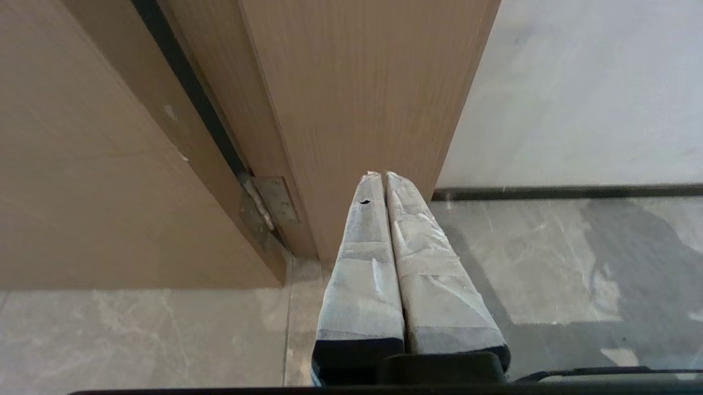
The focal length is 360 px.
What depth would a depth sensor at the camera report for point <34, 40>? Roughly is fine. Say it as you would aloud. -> nine inches
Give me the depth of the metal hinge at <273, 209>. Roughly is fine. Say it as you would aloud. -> twenty-three inches
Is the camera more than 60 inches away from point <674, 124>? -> nope
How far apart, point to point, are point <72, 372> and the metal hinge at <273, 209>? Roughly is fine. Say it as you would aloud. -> twenty-one inches
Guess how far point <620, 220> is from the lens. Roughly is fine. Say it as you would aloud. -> thirty-two inches
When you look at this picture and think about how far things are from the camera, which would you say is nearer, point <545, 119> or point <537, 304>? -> point <545, 119>
